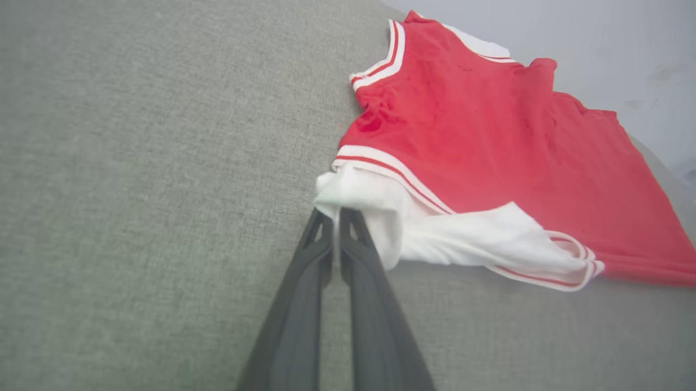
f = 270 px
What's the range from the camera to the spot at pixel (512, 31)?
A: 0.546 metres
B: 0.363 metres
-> A
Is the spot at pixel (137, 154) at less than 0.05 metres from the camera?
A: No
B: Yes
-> A
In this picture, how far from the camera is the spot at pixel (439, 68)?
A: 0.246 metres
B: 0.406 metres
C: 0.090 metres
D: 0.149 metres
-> A
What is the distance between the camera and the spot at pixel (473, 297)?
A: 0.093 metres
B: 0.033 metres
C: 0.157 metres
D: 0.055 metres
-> C
